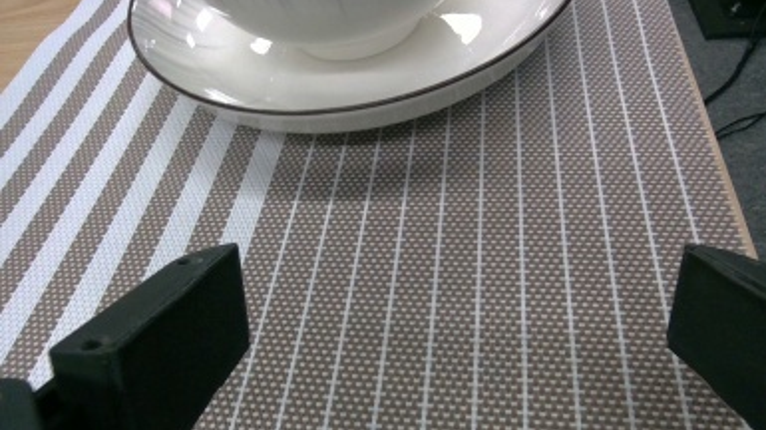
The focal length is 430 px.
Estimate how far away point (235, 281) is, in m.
0.084
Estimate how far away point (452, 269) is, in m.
0.132
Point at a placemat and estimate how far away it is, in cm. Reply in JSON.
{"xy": [460, 237], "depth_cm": 13.8}
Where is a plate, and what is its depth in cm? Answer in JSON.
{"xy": [279, 90], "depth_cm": 17.5}
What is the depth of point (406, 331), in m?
0.124
